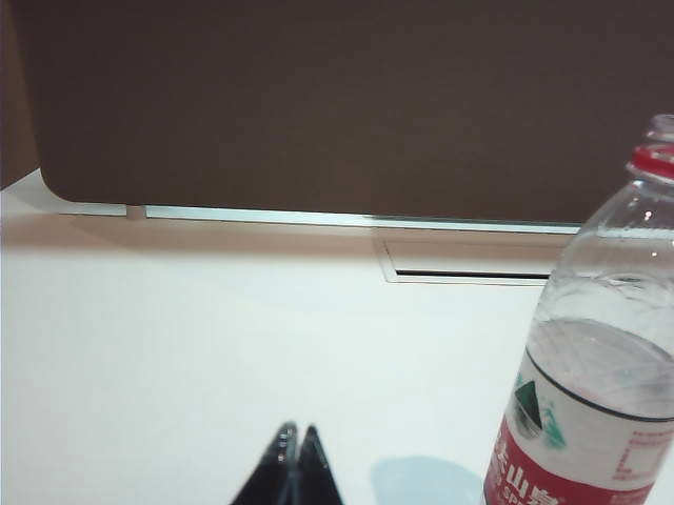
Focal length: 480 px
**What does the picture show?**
A clear plastic bottle with a red and white label stands on a white desk in front of a dark brown panel, with dark gripper tips at the bottom edge.

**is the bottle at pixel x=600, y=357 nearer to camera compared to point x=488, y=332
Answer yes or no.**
yes

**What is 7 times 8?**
It's 56.

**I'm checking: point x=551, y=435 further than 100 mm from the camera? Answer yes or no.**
yes

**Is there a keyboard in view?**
No, there is no keyboard in view.

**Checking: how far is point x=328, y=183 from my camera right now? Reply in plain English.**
I'd say 607 mm.

